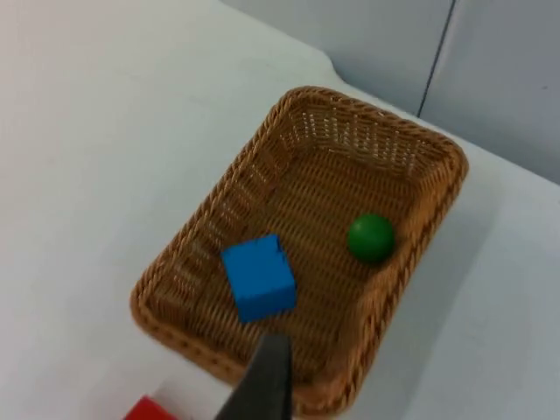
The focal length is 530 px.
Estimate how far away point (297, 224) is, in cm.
51.7
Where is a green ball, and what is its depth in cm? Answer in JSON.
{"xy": [370, 238], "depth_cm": 46.7}
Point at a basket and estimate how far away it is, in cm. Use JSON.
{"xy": [329, 157], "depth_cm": 55.9}
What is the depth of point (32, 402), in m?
0.447
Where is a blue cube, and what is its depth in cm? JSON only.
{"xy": [257, 269], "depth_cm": 43.0}
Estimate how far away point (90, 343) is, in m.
0.473
